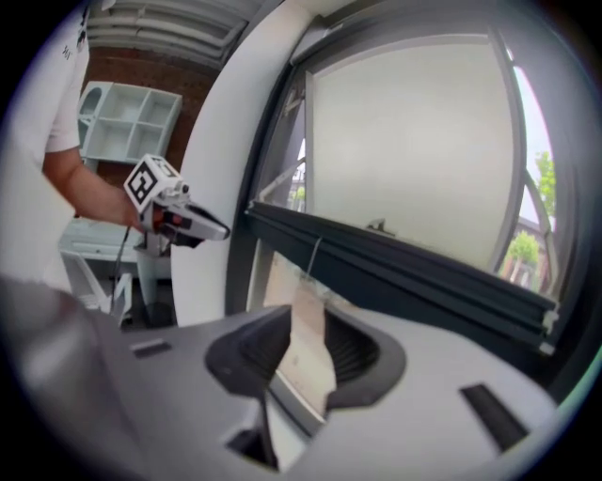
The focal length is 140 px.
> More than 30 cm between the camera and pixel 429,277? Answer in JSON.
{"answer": false}
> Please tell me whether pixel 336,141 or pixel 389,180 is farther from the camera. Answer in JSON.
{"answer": "pixel 336,141"}
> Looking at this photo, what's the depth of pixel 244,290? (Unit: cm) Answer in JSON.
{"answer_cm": 69.6}
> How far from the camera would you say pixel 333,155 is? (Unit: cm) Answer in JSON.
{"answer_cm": 57.5}
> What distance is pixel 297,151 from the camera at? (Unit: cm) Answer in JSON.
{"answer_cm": 65.4}
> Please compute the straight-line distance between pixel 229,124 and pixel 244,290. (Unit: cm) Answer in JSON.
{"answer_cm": 78.4}
